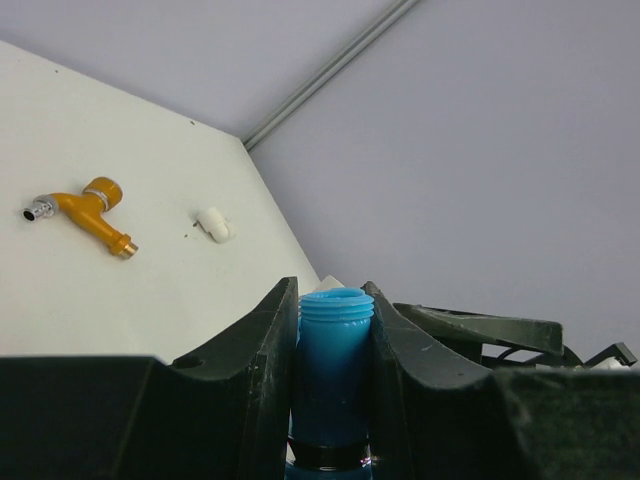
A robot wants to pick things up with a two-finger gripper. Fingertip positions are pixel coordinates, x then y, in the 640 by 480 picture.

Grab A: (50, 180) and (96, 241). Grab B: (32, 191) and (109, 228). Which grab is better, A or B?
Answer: B

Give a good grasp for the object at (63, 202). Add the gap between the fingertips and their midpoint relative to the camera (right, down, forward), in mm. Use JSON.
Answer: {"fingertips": [[82, 233], [86, 182]], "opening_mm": 83, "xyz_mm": [-283, -40, 455]}

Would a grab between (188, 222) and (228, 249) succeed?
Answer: No

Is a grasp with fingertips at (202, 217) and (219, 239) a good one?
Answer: No

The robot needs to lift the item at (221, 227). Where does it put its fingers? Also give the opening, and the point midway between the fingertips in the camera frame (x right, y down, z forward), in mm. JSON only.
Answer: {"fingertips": [[194, 215], [233, 242]], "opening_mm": 82, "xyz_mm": [-184, -19, 651]}

